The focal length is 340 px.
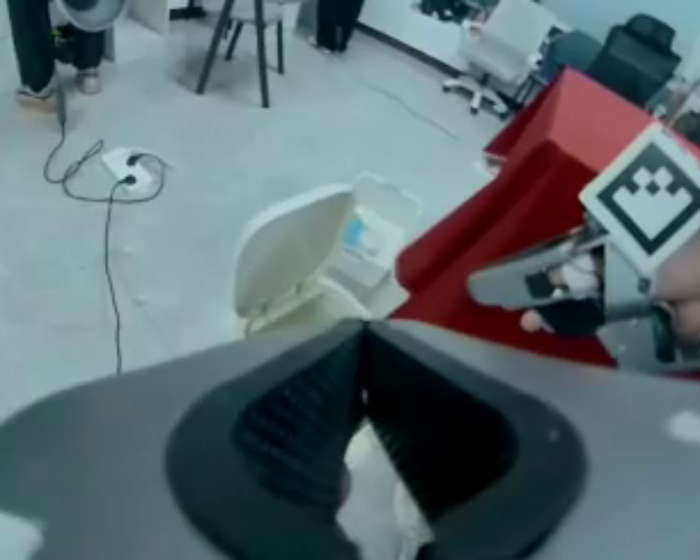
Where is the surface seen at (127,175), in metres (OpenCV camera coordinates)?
(-0.759, -0.304, 1.028)

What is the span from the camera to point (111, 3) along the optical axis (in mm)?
791

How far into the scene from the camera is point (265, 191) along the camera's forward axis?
122.0 centimetres

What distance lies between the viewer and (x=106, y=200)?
3.224 feet

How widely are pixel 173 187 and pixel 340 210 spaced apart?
2.969 feet

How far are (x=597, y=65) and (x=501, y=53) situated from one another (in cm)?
69.6

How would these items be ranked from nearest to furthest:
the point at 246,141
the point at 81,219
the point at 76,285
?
the point at 76,285 → the point at 81,219 → the point at 246,141

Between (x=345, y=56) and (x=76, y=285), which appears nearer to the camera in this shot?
(x=76, y=285)

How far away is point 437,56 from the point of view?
8.099ft

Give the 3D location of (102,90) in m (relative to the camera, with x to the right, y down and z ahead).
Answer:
(-1.164, -0.773, 1.227)

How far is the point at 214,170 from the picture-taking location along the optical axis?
3.923ft

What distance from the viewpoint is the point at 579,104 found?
16.99 inches

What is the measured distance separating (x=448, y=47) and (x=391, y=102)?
111.3 centimetres

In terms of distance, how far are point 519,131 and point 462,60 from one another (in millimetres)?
2211

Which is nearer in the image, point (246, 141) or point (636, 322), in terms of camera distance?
point (636, 322)

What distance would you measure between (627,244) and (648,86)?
2259mm

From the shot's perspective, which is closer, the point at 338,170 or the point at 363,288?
the point at 363,288

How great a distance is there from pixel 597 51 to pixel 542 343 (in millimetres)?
2500

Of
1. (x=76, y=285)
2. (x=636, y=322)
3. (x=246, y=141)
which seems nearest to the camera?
(x=636, y=322)

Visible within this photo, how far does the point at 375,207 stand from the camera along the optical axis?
50.49 inches

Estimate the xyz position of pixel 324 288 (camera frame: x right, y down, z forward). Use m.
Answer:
(-0.044, 0.015, 0.620)

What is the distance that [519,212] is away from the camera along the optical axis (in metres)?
0.358

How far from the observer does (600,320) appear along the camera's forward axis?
25.0cm
